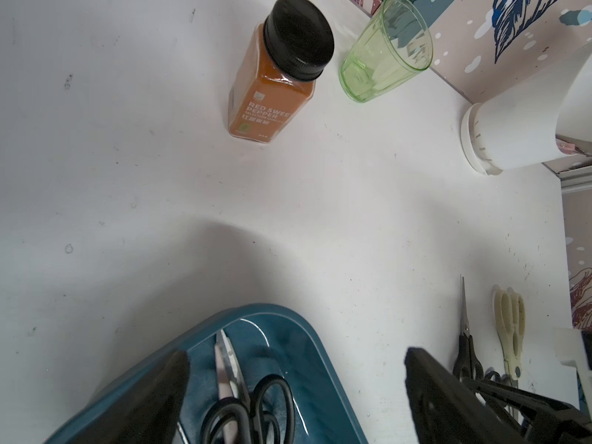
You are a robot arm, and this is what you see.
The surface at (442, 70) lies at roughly 17.6 inches from the camera.
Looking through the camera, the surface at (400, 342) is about 11.5 inches away.
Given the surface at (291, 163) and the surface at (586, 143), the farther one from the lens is the surface at (586, 143).
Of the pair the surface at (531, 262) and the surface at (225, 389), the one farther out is the surface at (531, 262).
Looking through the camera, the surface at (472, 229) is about 15.6 inches away.
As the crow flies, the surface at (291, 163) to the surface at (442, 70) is 15.3 inches.
